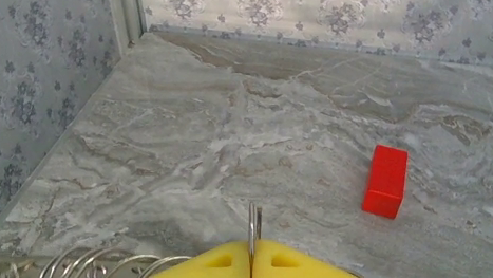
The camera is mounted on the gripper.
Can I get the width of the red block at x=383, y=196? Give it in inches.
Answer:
1.1 in
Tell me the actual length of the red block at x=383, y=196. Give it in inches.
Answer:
2.5 in
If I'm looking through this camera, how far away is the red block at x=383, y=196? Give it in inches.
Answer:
13.8 in
